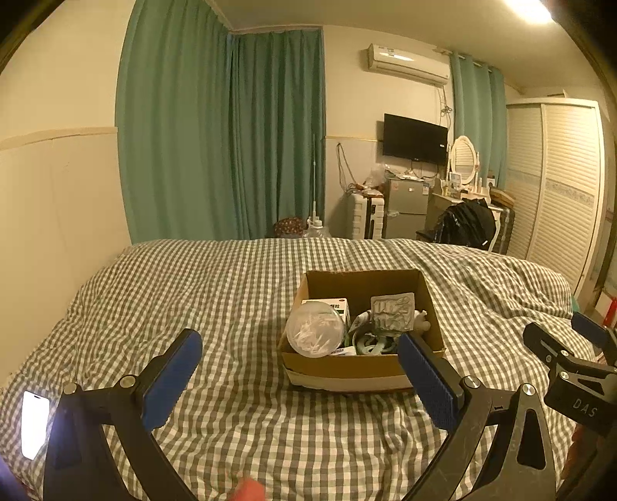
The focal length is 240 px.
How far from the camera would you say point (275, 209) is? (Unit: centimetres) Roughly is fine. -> 244 cm.
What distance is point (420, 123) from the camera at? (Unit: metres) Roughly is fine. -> 1.84 m.
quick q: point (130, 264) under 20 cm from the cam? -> No.
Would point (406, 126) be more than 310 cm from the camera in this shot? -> No.
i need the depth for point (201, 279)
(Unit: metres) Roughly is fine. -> 0.62 m.
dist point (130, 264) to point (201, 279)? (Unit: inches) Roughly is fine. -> 9 in.
